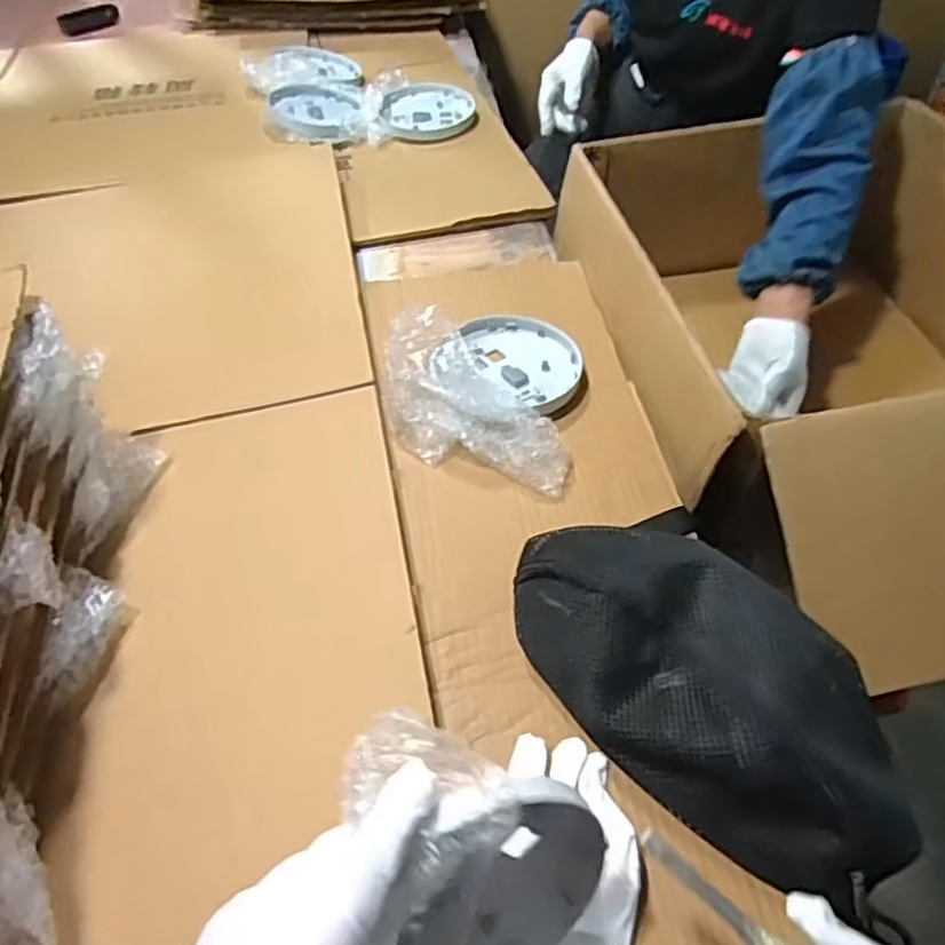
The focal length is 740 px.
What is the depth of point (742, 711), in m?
0.433
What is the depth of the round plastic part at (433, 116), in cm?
105.0
